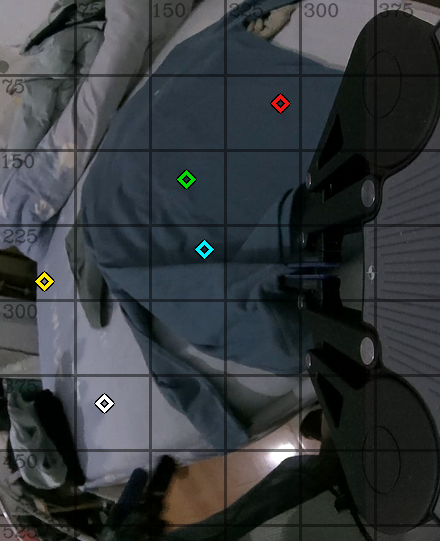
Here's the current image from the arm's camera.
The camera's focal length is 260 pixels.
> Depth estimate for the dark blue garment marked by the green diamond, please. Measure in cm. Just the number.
30.1
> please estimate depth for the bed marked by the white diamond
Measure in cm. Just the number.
37.3
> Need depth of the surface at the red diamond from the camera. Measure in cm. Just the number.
23.5
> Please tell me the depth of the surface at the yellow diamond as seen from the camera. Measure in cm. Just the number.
83.5
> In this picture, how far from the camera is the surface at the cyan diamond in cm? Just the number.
26.9
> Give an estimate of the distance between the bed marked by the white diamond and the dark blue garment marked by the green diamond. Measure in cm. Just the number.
36.2
